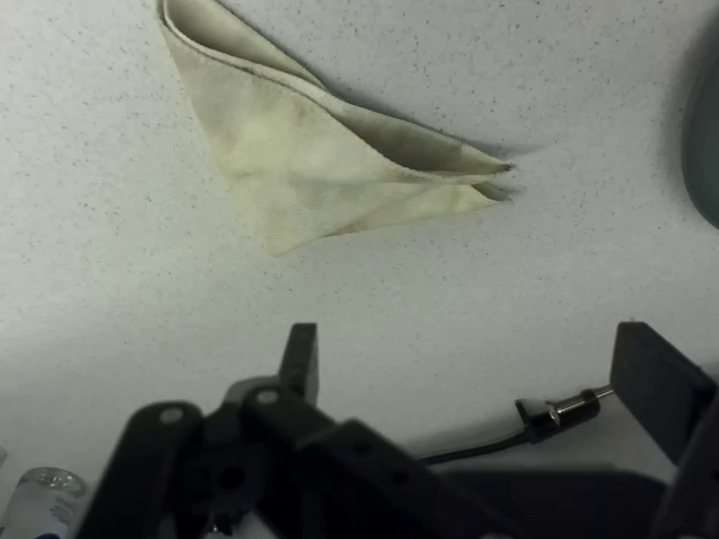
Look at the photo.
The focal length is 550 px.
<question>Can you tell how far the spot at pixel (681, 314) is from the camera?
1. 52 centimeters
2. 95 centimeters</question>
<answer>1.</answer>
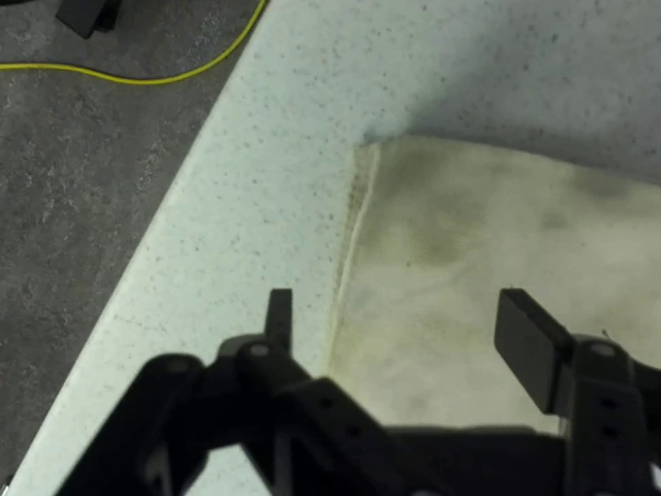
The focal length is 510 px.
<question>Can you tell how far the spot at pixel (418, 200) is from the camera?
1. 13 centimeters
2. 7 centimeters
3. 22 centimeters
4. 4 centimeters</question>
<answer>3.</answer>
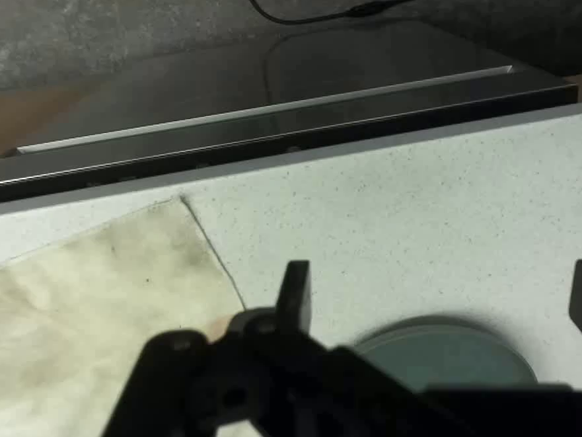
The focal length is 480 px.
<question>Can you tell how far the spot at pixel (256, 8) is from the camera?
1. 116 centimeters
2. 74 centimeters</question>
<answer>1.</answer>
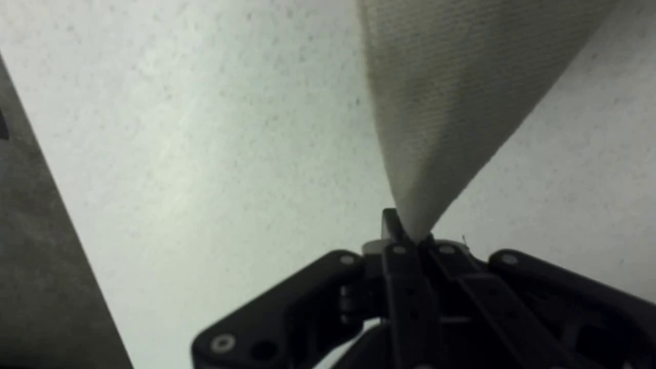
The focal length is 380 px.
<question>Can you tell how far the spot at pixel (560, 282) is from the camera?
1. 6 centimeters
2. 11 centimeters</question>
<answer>2.</answer>
